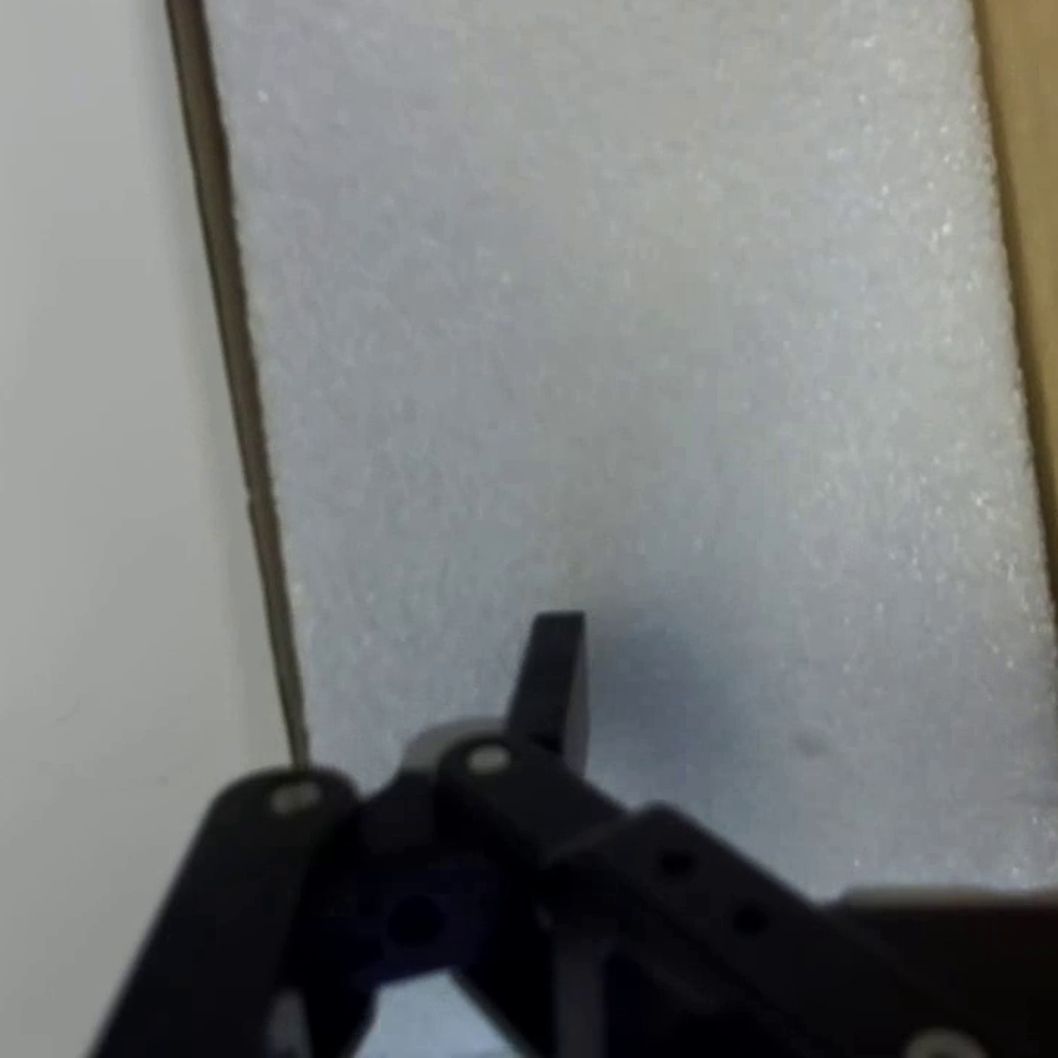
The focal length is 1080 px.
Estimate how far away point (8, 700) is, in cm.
20.4
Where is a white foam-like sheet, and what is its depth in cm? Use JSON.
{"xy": [648, 369], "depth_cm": 16.9}
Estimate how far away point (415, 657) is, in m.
0.17
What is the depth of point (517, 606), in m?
0.17
